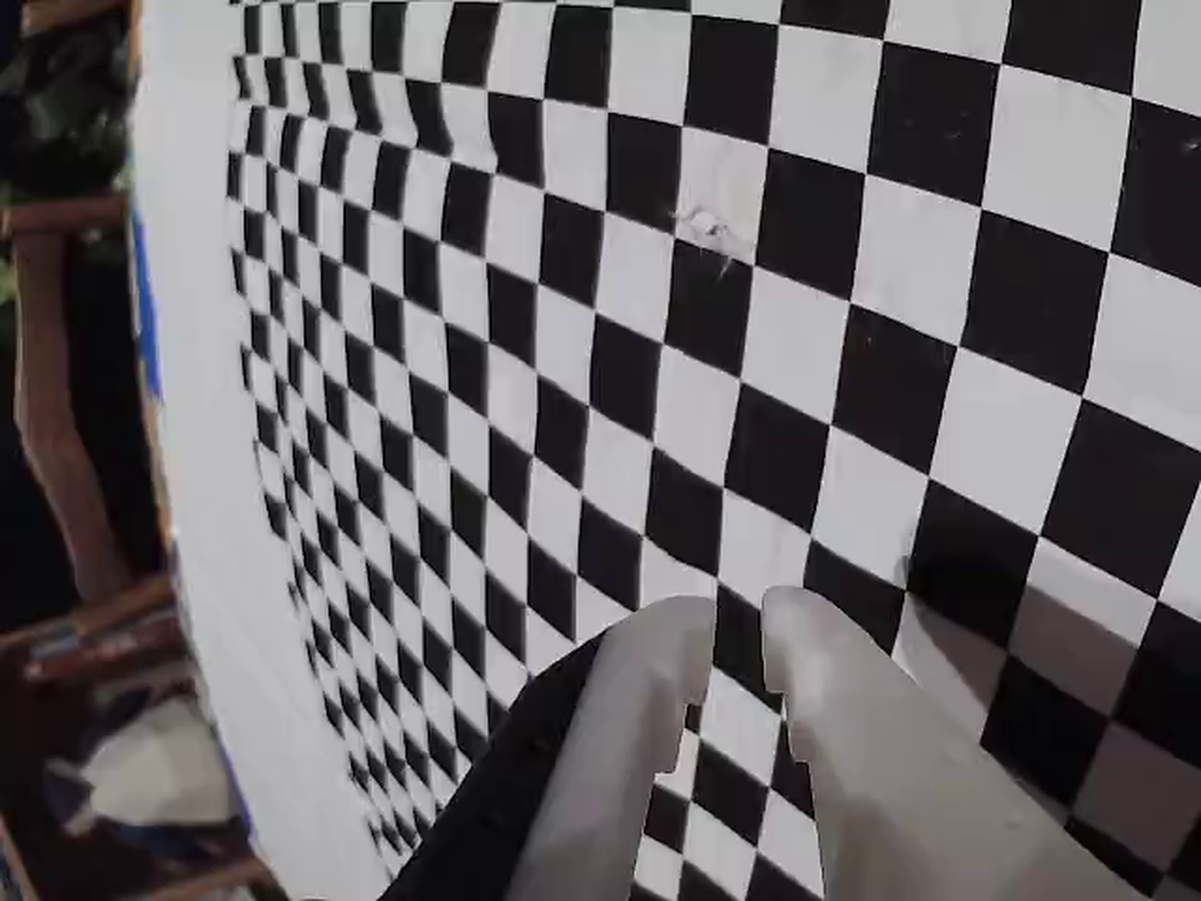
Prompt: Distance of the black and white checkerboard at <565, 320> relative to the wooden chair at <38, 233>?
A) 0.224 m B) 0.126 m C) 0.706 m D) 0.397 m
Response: C)

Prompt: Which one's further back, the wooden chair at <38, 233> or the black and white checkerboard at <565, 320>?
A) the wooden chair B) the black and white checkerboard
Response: A)

